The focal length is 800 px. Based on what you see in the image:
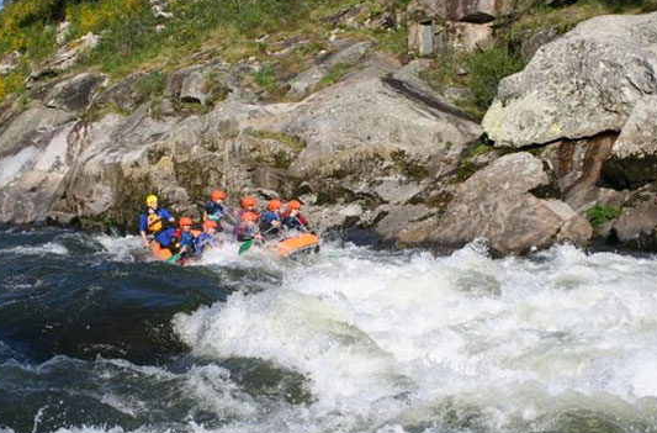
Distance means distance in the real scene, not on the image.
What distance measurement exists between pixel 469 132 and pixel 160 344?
9519 mm

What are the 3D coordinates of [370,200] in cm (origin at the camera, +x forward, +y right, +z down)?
(1564, 82, -31)

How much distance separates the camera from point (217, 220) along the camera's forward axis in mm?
15312

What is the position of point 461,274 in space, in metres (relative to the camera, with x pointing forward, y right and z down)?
(10.94, 1.84, 0.80)

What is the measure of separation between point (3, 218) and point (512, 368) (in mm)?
16095

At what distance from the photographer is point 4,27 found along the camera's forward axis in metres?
34.0

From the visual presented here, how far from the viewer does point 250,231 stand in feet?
48.0

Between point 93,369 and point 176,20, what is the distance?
2086cm

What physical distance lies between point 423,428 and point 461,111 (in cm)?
1211

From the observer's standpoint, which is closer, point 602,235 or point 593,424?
point 593,424

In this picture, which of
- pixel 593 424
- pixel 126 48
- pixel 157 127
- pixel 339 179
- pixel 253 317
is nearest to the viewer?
pixel 593 424

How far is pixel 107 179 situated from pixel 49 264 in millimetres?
5257

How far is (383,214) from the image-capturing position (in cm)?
1507

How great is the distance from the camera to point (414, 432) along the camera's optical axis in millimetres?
6397

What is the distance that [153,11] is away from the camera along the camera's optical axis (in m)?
28.9

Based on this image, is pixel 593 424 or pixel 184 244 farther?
pixel 184 244

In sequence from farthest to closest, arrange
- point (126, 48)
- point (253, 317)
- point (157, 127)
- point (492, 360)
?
1. point (126, 48)
2. point (157, 127)
3. point (253, 317)
4. point (492, 360)

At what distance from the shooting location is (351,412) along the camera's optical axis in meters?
6.95

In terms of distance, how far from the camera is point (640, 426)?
6215 millimetres

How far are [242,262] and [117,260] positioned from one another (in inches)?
93.2

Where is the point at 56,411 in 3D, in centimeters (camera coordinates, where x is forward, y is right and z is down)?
(723, -249, 178)

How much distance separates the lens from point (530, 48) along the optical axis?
59.4 feet

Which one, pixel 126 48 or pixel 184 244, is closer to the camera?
pixel 184 244
